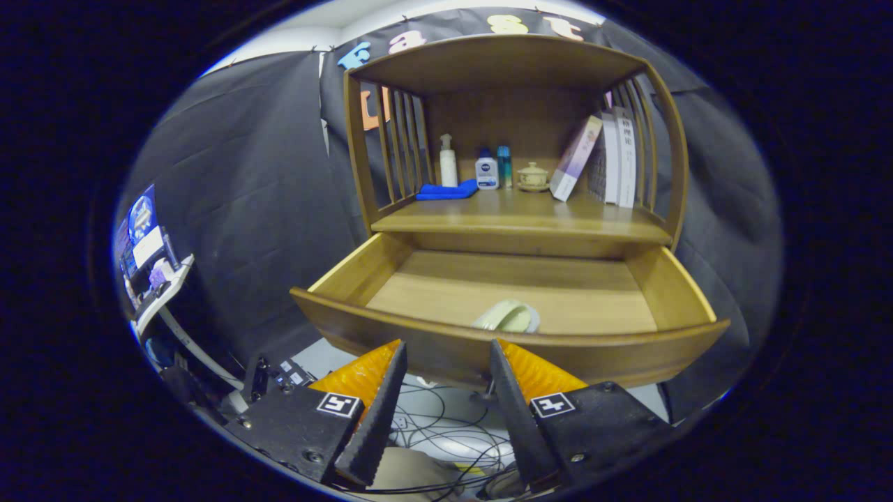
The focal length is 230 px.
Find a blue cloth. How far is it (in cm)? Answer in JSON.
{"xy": [432, 192], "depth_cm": 53.6}
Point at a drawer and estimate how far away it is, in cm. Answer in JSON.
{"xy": [631, 325], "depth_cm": 24.0}
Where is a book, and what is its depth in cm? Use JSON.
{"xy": [572, 162], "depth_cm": 38.0}
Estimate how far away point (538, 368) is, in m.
0.10
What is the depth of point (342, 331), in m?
0.23
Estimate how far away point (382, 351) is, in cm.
12.2
